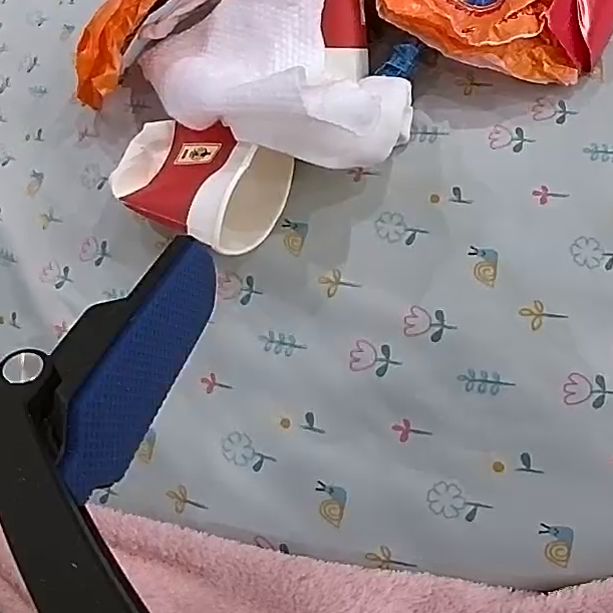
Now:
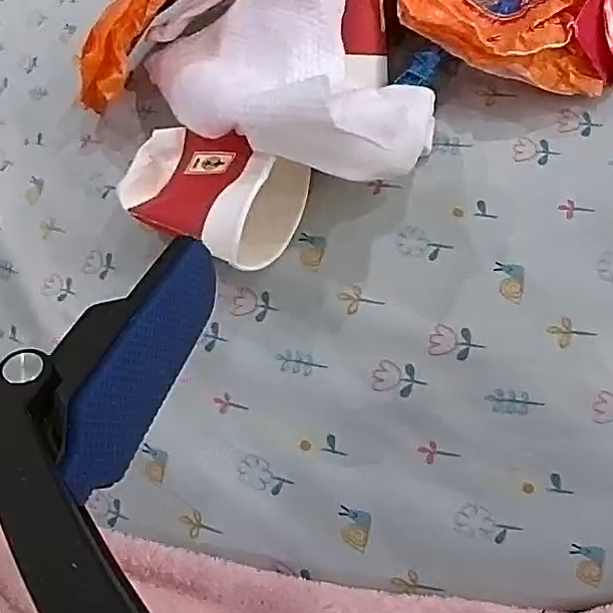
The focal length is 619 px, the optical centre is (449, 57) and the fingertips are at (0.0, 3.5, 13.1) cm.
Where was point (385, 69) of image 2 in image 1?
[366, 61]
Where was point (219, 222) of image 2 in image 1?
[203, 207]
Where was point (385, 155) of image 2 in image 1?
[359, 142]
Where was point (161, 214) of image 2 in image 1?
[150, 202]
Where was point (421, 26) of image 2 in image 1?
[399, 19]
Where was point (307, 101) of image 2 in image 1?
[284, 92]
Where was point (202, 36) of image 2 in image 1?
[191, 33]
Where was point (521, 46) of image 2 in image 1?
[494, 36]
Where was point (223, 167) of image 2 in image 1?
[209, 157]
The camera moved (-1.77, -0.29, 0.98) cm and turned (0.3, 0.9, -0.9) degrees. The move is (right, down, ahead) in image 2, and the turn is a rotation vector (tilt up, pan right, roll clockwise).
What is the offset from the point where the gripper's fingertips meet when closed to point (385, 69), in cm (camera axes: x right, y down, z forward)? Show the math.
Same point in image 1: (366, 61)
Lens distortion: small
With the camera's turn undone = (366, 61) rotated by (-0.3, -0.9, 0.9) degrees = (356, 63)
Shift in x = 356 - 385 = -29 px
Pixels from centre = 356 - 449 = -93 px
Depth = (focal length · move right - pixels from centre · move ahead) / shift = (619 · (-1.77) - (-93) · 0.98) / (-29) = (-1095.63 - (-91.14)) / (-29) = -1004.49 / (-29) = 34.6 cm
Right of the camera = (x - centre x) · depth / focal length = (385 - 449) · 34.6 / 619 = -3.6 cm
Down from the camera = (y - centre y) · depth / focal length = (69 - 57) · 34.6 / 619 = 0.7 cm
From the fingertips = (right, down, depth) - fingertips = (-3.6, 0.7, 34.6) - (0.0, 3.5, 13.1) = (-3.6, -2.8, 21.5) cm
Between the fingers? no
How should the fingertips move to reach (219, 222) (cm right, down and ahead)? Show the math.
Same point in image 1: (203, 207)
Lens distortion: too large to triangulate
Depth ≈ 24.8 cm
Right of the camera ≈ -10.0 cm
Down from the camera ≈ 7.1 cm
From the fingertips = (right, down, depth) - fingertips = (-10.0, 7.1, 24.8) - (0.0, 3.5, 13.1) = (-10.0, 3.6, 11.7) cm
Between the fingers? no
